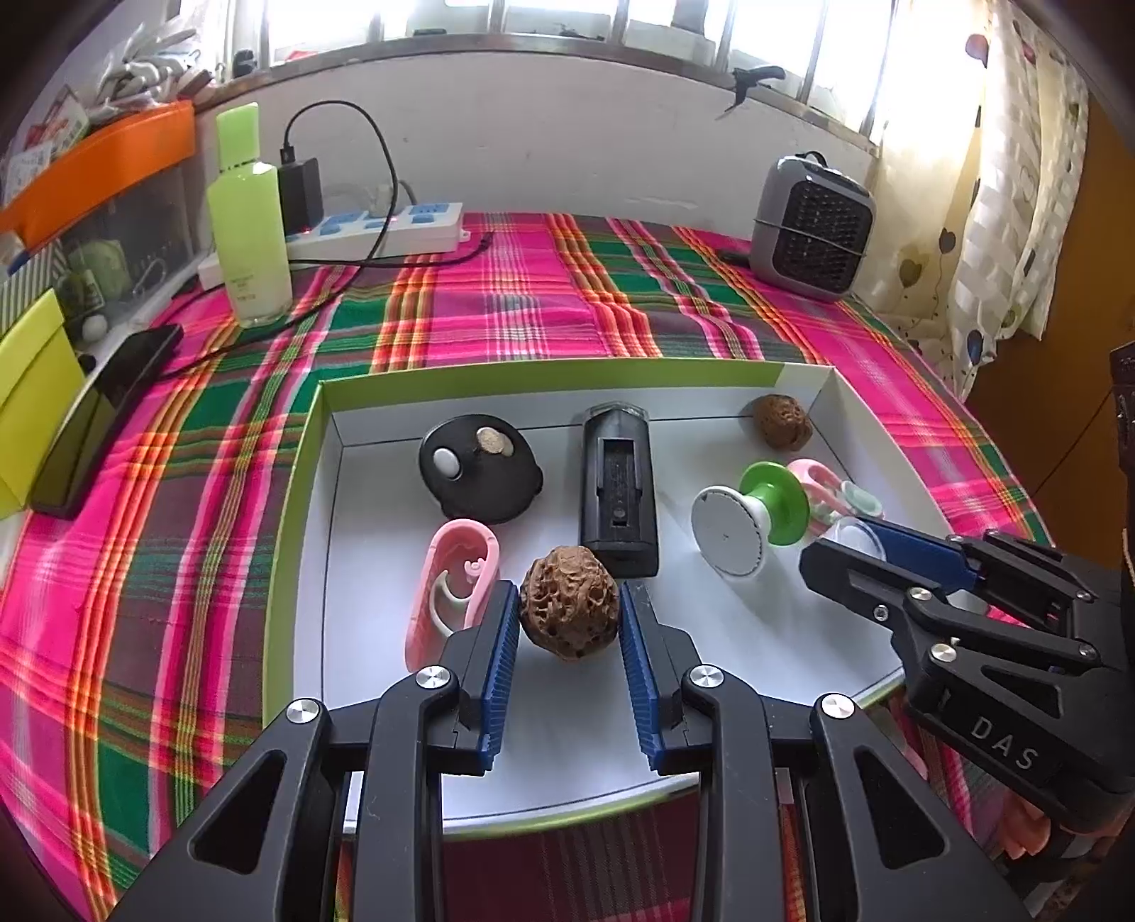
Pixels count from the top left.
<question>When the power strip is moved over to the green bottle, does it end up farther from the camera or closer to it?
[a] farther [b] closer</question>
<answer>[b] closer</answer>
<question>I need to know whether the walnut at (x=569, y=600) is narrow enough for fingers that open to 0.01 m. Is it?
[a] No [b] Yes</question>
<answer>[a] No</answer>
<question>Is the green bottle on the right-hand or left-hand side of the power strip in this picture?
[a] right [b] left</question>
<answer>[b] left</answer>
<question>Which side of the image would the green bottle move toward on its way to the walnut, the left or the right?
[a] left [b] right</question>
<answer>[b] right</answer>
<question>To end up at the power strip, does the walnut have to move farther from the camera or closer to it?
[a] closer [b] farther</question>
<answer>[b] farther</answer>
